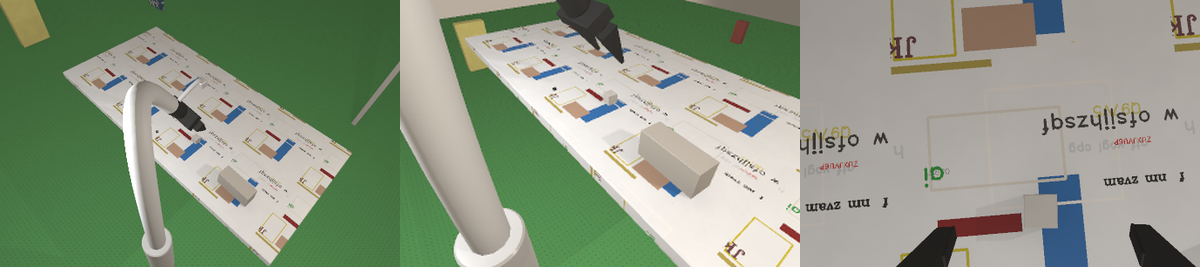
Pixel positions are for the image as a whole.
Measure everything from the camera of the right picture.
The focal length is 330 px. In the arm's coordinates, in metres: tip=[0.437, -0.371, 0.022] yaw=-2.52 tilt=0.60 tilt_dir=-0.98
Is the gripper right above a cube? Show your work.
Cube: pixel (1040, 211)
Where the gripper would land if lowered vertically: (1040, 217)
Error right in the picture ≈ 0.001 m
Error up in the picture ≈ 0.004 m
Picture right, in the arm's axes = (cos(yaw), sin(yaw)) = (cos(-2.52), sin(-2.52)) = (-0.813, -0.582)
Picture up, in the arm's axes = (-sin(yaw), cos(yaw)) = (0.582, -0.813)
Move = error right × picture right + error up × picture up = 0.001 × (-0.813, -0.582) + 0.004 × (0.582, -0.813) = (0.002, -0.004) m
New position = tip + move = (0.437, -0.371) + (0.002, -0.004) = (0.439, -0.375) m
Length of the move = √(0.002² + (-0.004)²) = 0.004 m
Lined up (within 0.02 m)? 0.004 < 0.02, so yes
